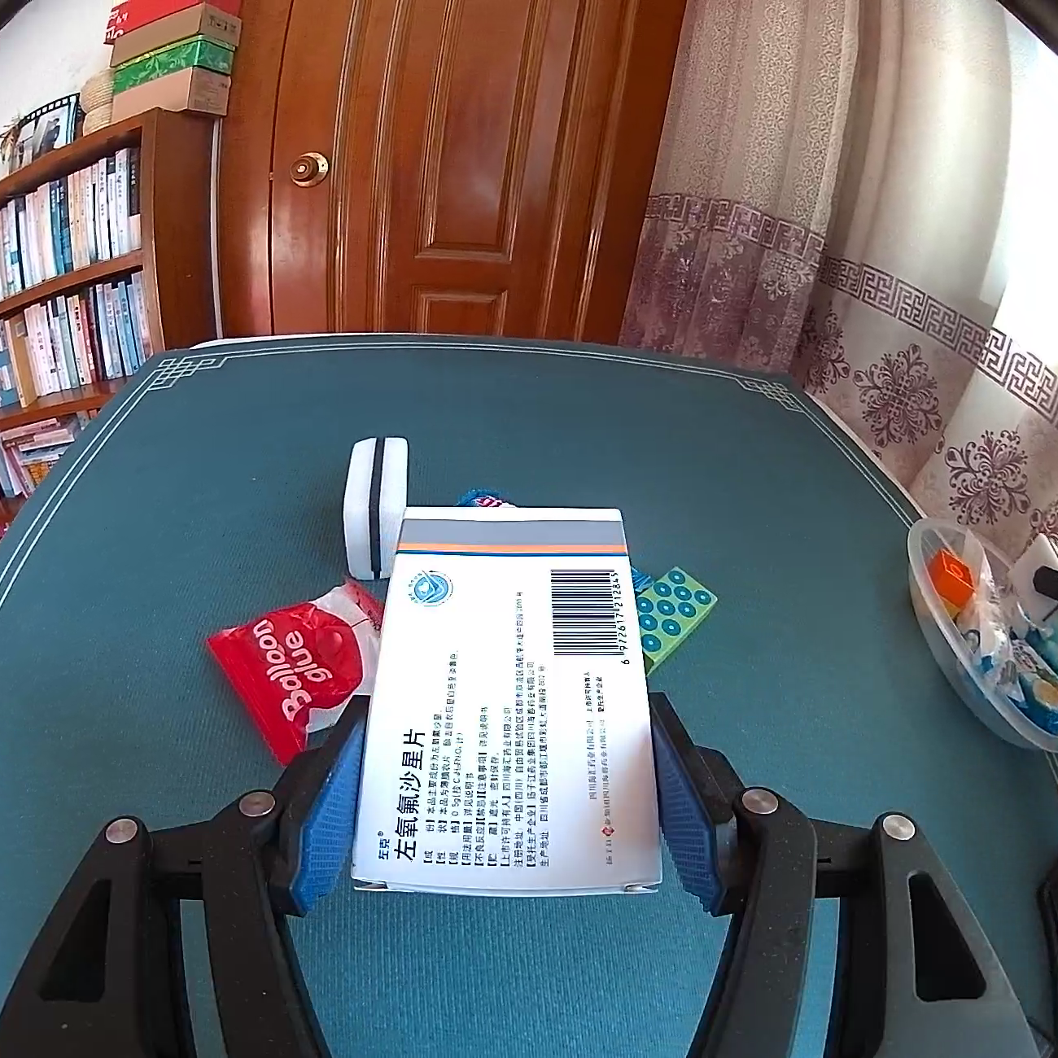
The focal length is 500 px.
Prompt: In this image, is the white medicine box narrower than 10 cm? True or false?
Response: True

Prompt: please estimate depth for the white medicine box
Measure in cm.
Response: 10.4

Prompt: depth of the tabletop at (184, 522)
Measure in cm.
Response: 25.0

